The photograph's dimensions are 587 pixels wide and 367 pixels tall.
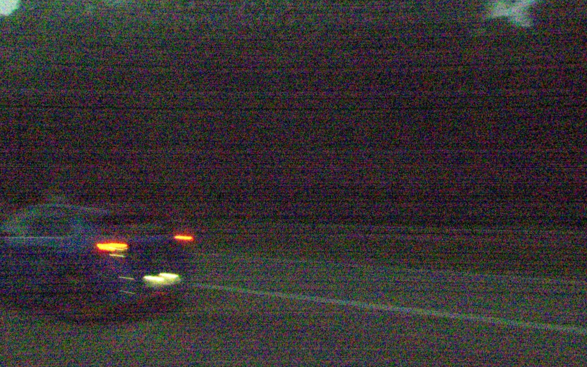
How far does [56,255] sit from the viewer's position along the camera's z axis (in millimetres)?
6006

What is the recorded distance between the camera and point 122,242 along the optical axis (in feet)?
18.2

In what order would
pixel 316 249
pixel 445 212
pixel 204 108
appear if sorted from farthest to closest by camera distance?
pixel 445 212, pixel 204 108, pixel 316 249

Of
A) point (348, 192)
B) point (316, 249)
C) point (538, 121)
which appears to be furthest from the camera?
point (538, 121)

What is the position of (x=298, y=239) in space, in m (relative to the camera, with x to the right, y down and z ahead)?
(0.14, 1.46, 13.22)

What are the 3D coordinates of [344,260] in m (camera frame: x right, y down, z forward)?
(1.19, 1.73, 11.35)

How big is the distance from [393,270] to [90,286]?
6315 millimetres

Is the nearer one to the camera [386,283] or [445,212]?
[386,283]

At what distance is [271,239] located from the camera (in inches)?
521

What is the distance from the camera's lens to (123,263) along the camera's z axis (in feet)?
17.7

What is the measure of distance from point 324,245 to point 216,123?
36.8 ft

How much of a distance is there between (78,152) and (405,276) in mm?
26402

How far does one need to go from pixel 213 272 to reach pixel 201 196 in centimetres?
1640

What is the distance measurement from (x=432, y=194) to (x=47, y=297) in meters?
22.4

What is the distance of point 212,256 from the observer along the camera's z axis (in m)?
5.67

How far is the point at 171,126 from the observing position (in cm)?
2394

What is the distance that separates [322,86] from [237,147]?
5.14 meters

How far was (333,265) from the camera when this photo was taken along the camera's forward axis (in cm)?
1085

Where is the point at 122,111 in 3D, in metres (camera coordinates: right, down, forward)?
(-11.39, -4.60, 32.28)

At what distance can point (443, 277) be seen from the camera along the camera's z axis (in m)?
9.19

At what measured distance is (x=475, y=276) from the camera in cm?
942

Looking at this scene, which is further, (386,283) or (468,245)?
(468,245)

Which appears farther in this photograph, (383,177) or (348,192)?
(348,192)
